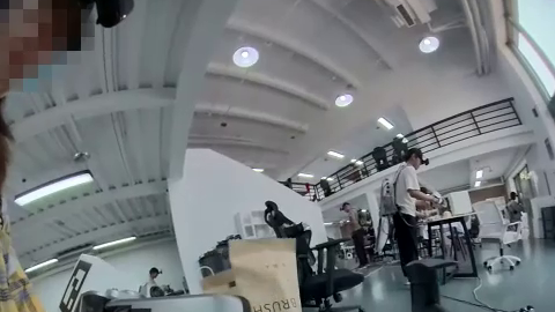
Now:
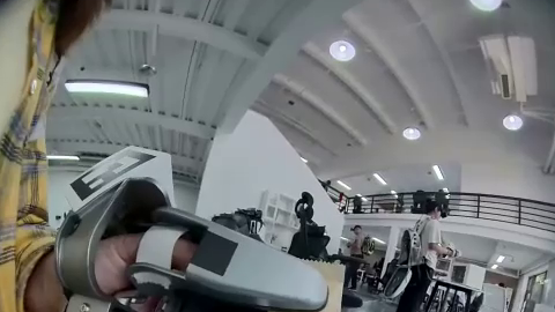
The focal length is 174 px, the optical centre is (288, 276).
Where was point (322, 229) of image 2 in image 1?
[300, 226]
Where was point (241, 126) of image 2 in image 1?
[187, 167]
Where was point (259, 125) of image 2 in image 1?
[204, 158]
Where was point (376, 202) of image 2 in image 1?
[342, 177]
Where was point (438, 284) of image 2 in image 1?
[430, 226]
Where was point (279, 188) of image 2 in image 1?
[247, 207]
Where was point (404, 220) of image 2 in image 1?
[374, 181]
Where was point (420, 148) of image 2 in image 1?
[358, 109]
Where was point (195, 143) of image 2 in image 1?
[155, 201]
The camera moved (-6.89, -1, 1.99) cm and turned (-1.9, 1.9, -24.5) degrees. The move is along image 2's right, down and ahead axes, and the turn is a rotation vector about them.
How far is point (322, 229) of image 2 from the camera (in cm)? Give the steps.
Match in image 1: (300, 226)
Lens distortion: small
Corrected for the turn = (300, 226) rotated by (1.9, -1.9, 24.5) degrees = (315, 228)
Parallax in x = 315 - 322 = -7 px, too small to triangulate
Depth by eye ≈ 212.4 cm
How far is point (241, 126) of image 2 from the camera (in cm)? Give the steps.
Match in image 1: (187, 167)
Lens distortion: too large to triangulate
Depth by eye ≈ 252.8 cm
